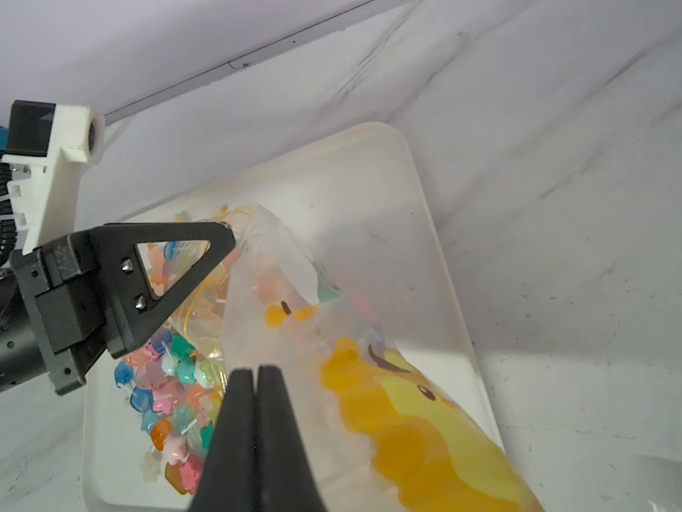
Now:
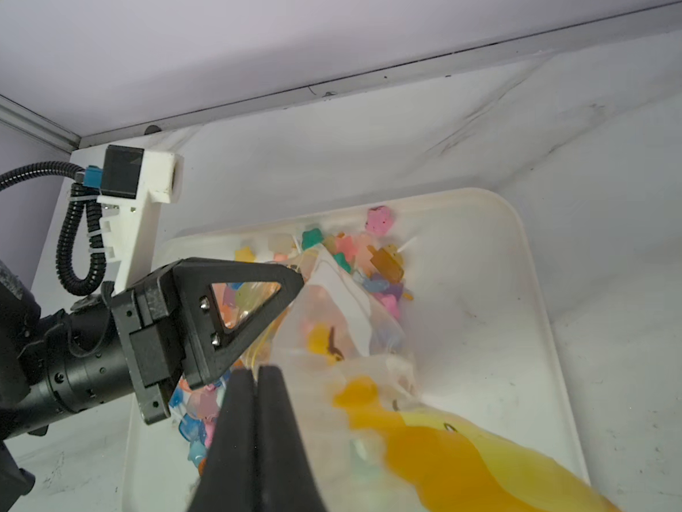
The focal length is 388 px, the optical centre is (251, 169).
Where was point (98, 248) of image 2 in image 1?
[7, 215]
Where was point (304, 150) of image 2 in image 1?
[226, 120]
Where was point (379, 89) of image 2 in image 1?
[286, 52]
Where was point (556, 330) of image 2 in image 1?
[444, 233]
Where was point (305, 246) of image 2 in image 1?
[235, 207]
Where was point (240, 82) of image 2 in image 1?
[163, 66]
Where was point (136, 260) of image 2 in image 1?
[49, 223]
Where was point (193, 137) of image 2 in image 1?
[128, 126]
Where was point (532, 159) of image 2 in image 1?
[415, 90]
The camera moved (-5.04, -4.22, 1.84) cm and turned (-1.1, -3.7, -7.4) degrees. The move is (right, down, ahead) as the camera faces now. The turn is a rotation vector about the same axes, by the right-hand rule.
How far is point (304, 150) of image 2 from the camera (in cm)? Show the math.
In image 1: (226, 120)
Lens distortion: small
With the camera's turn undone = (226, 120) rotated by (1.1, 3.7, 7.4) degrees = (258, 111)
Shift in x = 258 − 304 = -46 px
Pixels from centre = 258 − 251 = 7 px
Depth = (focal length × move right − pixels from centre × move ahead) ÷ shift = (388 × (-5.04) − 7 × 1.84) ÷ (-46) = (-1955.52 − 12.88) ÷ (-46) = -1968.4 ÷ (-46) = 42.8 cm
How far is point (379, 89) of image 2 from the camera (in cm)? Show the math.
In image 1: (286, 52)
Lens distortion: small, but non-square pixels can throw off triangulation
Depth ≈ 39.7 cm
